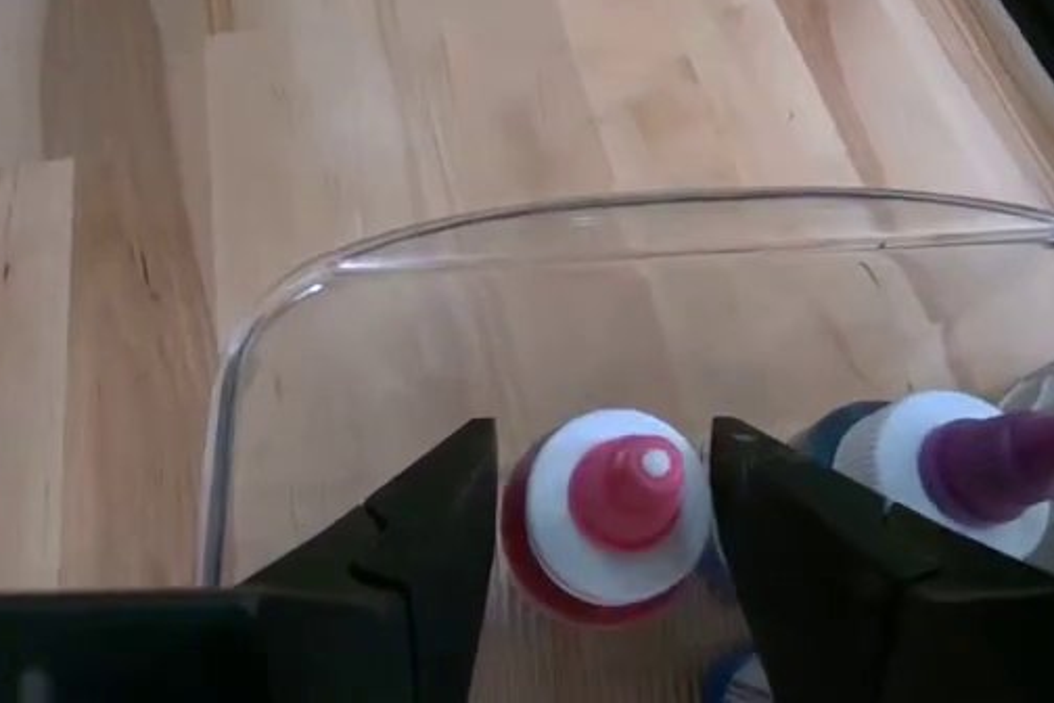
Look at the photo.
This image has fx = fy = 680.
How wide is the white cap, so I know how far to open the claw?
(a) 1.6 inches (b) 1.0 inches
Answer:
b
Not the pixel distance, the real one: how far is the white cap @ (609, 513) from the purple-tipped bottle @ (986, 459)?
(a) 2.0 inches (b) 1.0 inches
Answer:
a
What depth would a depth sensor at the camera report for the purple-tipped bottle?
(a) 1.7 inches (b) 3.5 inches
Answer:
b
